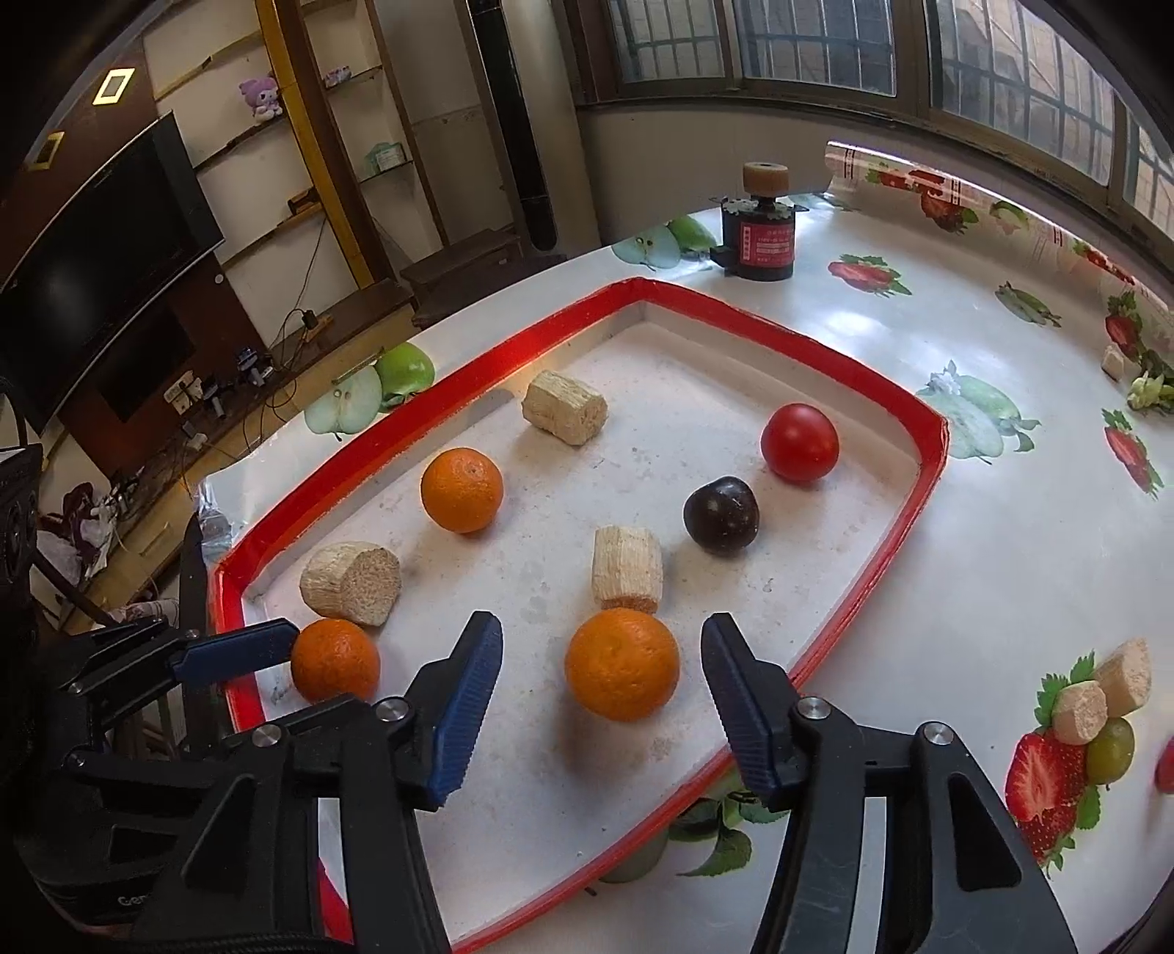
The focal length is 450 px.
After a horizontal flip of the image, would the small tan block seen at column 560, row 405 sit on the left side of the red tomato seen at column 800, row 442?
no
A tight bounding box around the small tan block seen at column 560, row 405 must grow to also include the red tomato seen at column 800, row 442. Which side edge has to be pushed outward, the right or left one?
right
